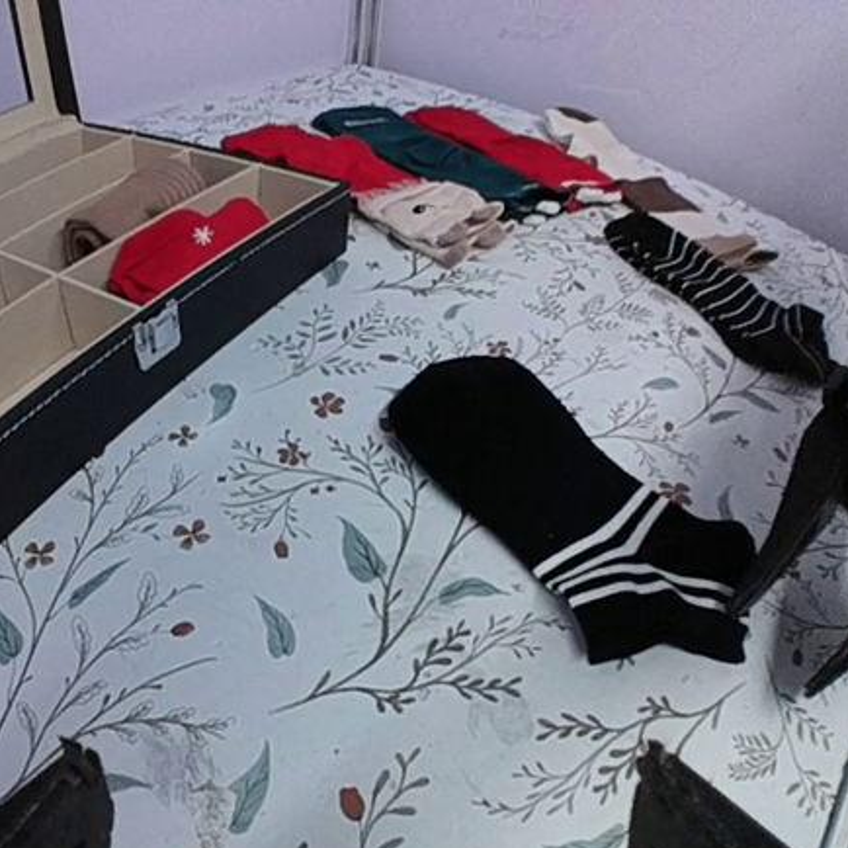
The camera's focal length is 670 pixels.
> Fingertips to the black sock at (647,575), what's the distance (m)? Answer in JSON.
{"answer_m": 0.187}
